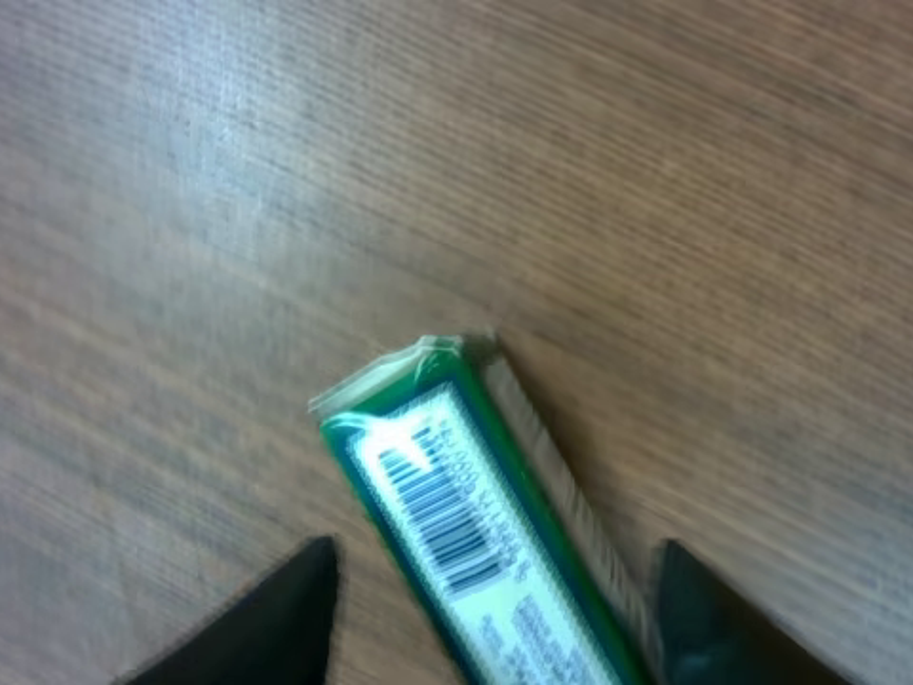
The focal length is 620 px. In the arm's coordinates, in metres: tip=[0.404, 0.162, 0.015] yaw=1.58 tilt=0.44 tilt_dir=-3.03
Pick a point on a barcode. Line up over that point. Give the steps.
Barcode: at (446, 522)
Where the gripper would land: (495, 566)
Gap right in the image ≈ -0.007 m
Gap up in the image ≈ 0.008 m
Image right, in the arm's axes = (cos(yaw), sin(yaw)) = (cos(1.58), sin(1.58)) = (-0.009, 1.000)
Image up, in the arm's axes = (-sin(yaw), cos(yaw)) = (-1.000, -0.009)
Move = gap right · image right + gap up · image up = -0.007 · (-0.009, 1.000) + 0.008 · (-1.000, -0.009) = (-0.008, -0.007) m
New position = tip + move = (0.404, 0.162) + (-0.008, -0.007) = (0.396, 0.155) m
Distance to move = √((-0.008)² + (-0.007)²) = 0.011 m
Already lined up (within 0.02 m)? 0.011 < 0.02, so yes
